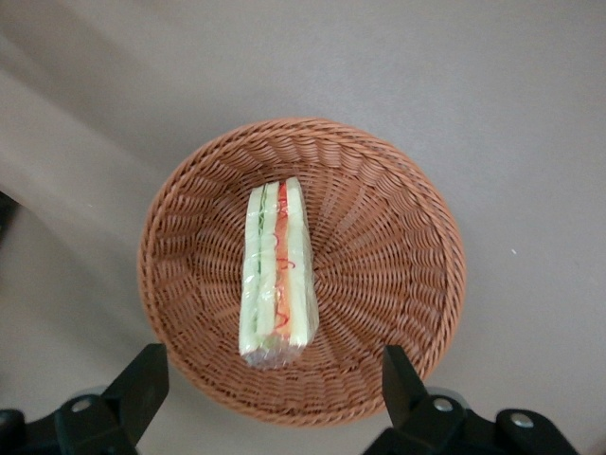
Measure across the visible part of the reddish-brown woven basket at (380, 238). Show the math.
Physical size ~ 28.7 cm
Edge pixels: (175, 364), (427, 178)
Size in pixels = sqrt((427 - 175)**2 + (364 - 178)**2) = 313 px
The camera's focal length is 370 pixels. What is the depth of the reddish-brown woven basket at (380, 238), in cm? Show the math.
Distance = focal length * physical size / size in pixels = 370 * 28.7 / 313 = 33.9 cm
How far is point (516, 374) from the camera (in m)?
0.390
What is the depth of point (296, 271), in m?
0.279
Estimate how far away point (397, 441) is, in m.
0.084
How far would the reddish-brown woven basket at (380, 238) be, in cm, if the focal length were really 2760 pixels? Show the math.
Distance = focal length * physical size / size in pixels = 2760 * 28.7 / 313 = 253.1 cm
